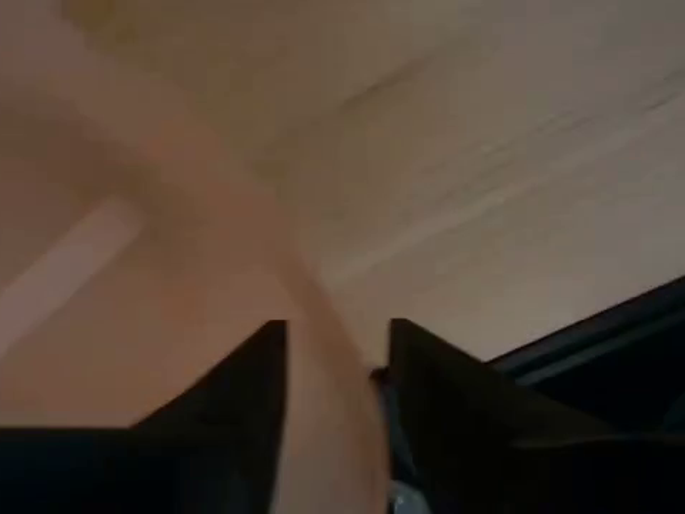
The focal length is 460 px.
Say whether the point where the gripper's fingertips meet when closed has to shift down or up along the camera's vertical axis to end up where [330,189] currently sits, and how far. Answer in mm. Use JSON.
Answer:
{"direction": "up", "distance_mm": 37}

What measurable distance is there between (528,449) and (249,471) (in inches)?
1.44

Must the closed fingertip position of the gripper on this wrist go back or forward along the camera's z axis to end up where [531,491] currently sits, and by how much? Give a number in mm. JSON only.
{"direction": "back", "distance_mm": 55}

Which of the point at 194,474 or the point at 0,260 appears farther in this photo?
the point at 0,260

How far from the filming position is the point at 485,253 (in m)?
0.14

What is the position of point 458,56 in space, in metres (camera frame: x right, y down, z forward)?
(0.026, -0.045, 0.105)

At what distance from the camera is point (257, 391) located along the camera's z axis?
0.07 metres

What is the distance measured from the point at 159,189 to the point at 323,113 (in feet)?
0.14

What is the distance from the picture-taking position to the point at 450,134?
0.378 feet

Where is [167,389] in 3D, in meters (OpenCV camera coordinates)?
(-0.055, 0.041, 0.139)

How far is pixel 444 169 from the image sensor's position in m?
0.12

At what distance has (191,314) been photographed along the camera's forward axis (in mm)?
125

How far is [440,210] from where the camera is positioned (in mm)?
127

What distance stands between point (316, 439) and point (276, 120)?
4.08 inches

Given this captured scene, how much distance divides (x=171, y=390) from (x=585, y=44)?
144 mm

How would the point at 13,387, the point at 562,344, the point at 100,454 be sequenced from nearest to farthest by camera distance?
the point at 100,454, the point at 13,387, the point at 562,344

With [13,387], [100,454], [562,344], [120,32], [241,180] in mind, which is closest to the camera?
[100,454]

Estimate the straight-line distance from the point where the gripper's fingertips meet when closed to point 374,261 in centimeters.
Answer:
3.0

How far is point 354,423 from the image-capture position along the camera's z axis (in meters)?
0.15

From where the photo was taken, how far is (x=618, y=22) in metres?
0.11

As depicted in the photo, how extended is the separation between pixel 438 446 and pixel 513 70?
0.275 ft

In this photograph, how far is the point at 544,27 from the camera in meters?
0.11

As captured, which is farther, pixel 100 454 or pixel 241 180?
pixel 241 180

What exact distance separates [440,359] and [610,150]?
0.270 feet

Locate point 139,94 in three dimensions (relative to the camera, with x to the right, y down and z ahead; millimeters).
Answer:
(-42, -34, 92)

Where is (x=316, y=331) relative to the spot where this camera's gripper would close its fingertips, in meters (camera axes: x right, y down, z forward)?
(-0.008, 0.002, 0.027)

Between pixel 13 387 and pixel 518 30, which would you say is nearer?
pixel 518 30
